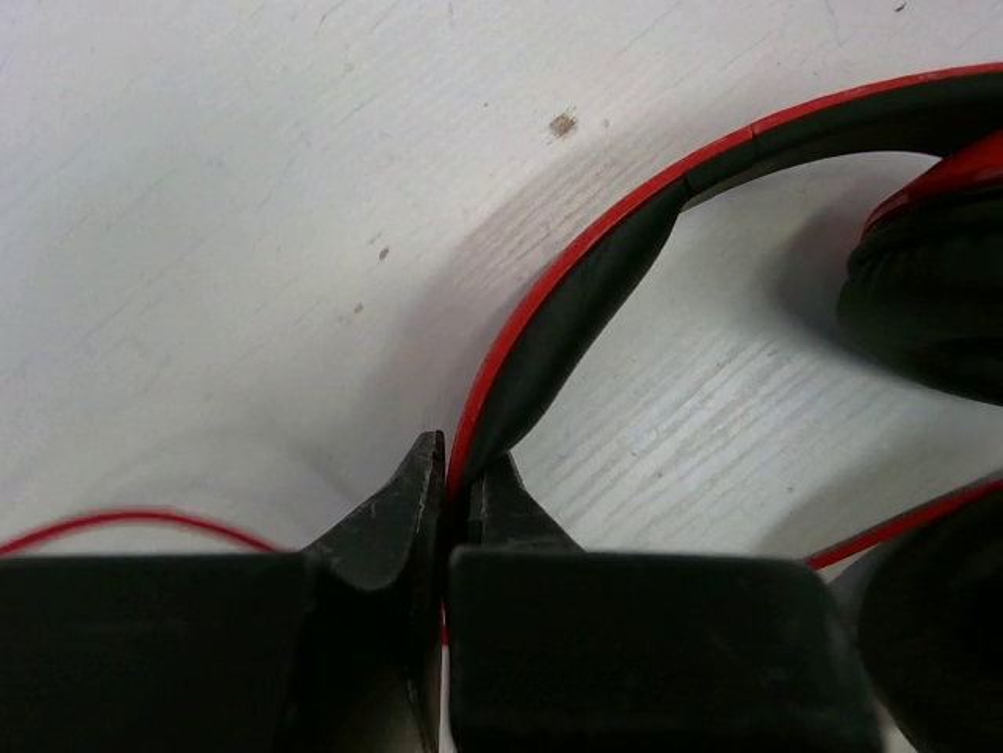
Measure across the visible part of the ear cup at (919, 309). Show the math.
Physical size ≈ 3.9 cm
Edge pixels: (919, 204), (919, 380)
Size in pixels = 380 - 204 = 176 px
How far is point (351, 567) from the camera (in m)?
0.07
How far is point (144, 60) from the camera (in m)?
0.14
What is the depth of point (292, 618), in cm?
4.0
